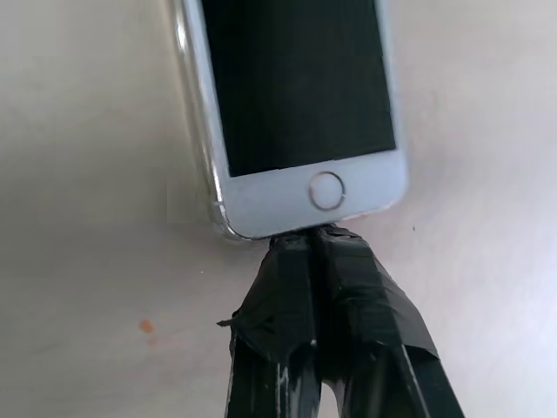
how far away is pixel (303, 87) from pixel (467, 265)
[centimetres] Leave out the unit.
10.6
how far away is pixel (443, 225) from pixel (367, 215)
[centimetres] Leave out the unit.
4.0
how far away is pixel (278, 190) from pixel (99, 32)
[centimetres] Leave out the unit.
5.4
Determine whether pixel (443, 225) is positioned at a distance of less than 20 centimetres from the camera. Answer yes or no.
Yes
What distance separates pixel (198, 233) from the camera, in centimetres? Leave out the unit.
9.0
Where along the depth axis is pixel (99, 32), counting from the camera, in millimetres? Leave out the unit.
76
